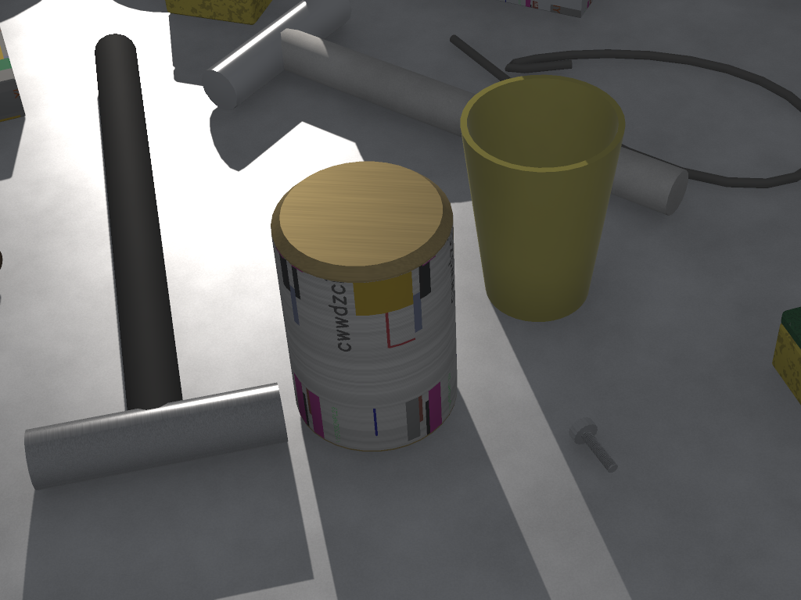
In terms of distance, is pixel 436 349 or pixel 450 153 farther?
pixel 450 153

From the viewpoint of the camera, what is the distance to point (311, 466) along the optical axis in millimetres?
589

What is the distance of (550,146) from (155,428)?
0.23m

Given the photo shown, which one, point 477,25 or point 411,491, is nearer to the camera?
point 411,491

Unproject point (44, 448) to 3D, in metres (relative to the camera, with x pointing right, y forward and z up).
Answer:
(-0.151, 0.570, -0.063)

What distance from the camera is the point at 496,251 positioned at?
2.040 feet

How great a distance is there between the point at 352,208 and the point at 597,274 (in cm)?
17.4

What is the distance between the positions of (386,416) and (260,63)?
293 millimetres

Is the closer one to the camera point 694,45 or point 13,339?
point 13,339

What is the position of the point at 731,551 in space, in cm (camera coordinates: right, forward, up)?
(13.5, 54.6, -10.2)

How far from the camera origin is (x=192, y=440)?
57.7cm

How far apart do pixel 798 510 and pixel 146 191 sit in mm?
360

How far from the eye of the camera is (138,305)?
0.63 metres

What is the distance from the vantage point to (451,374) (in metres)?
0.59

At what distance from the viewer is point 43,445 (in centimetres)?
57.0

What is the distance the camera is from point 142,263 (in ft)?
2.14

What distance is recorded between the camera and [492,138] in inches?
24.83
